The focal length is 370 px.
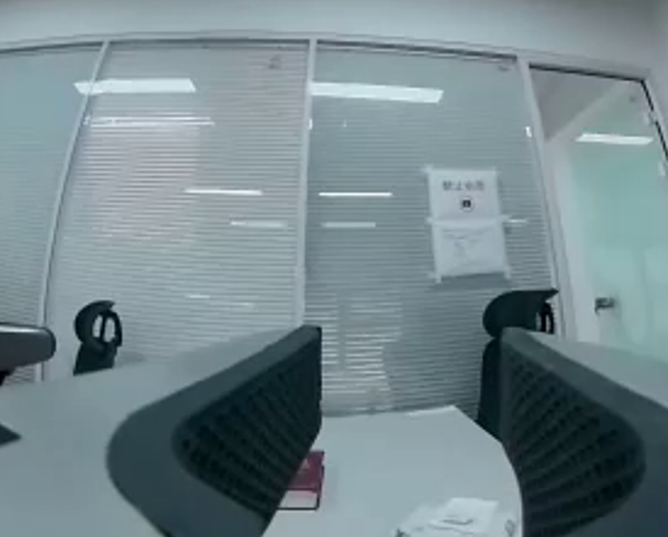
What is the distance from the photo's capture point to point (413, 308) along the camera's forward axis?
1.434m

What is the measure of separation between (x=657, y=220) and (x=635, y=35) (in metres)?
1.222

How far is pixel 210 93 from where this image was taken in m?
1.535

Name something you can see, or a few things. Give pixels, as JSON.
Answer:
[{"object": "pack", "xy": [459, 528]}]

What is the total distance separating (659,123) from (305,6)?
2111mm

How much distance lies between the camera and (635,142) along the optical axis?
5.000 feet

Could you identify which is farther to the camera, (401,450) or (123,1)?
(123,1)

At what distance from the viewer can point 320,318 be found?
4.741 feet

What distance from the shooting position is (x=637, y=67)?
1.480 m

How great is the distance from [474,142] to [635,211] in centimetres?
95.6

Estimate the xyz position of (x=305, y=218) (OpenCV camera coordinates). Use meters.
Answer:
(-0.113, -0.192, 1.470)

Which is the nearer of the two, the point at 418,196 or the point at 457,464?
the point at 457,464

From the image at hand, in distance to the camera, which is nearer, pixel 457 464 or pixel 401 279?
pixel 457 464

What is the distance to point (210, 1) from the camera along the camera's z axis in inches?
62.01

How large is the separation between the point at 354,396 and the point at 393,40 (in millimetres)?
1559

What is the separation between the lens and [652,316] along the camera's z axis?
1.463m

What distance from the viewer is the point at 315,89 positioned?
1520mm

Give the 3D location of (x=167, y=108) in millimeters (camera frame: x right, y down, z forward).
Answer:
(-780, -672, 1536)
